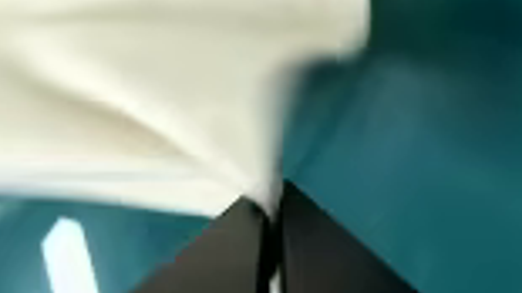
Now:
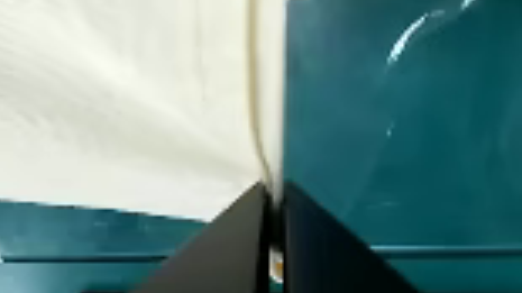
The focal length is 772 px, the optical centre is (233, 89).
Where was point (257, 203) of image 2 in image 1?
on the gripper
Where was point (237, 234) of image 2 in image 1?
on the gripper
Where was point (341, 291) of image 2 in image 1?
on the gripper
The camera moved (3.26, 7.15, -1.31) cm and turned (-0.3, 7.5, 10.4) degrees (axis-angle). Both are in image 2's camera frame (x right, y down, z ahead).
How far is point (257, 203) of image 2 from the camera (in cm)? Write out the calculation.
In image 1: it moves with the camera, so can't triangulate
Estimated depth: about 15.4 cm
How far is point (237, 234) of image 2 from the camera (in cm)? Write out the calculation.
In image 1: it moves with the camera, so can't triangulate
Estimated depth: about 13.7 cm
